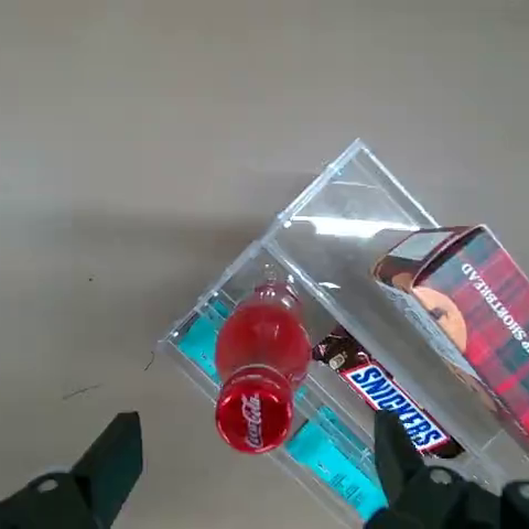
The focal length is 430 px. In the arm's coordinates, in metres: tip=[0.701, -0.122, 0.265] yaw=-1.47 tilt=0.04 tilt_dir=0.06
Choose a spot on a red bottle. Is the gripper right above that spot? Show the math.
Red bottle: pixel (265, 349)
Going straight down, the gripper lands at: (261, 415)
Offset right in the image ≈ 0.000 m
Offset up in the image ≈ 0.015 m
Image right, in the arm's axes = (cos(yaw), sin(yaw)) = (cos(-1.47), sin(-1.47)) = (0.101, -0.995)
Image up, in the arm's axes = (-sin(yaw), cos(yaw)) = (0.995, 0.101)
Move = offset right × image right + offset up × image up = 0.000 × (0.101, -0.995) + 0.015 × (0.995, 0.101) = (0.015, 0.002) m
Target = tip + move = (0.701, -0.122) + (0.015, 0.002) = (0.716, -0.120) m
Length of the move = √(0.015² + 0.002²) = 0.015 m
Lined up (within 0.02 m)? 0.015 < 0.02, so yes
